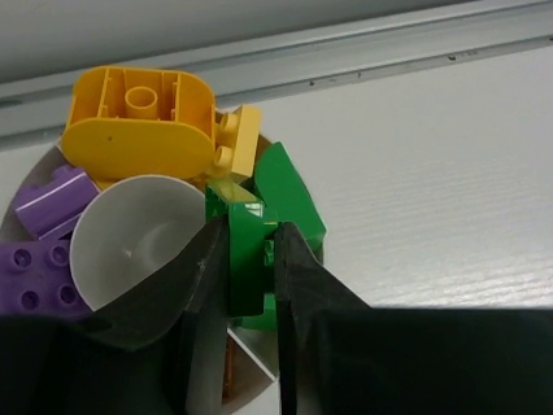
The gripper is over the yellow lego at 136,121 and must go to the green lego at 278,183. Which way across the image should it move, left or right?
right

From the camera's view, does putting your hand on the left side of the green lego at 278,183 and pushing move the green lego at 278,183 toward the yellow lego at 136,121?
no

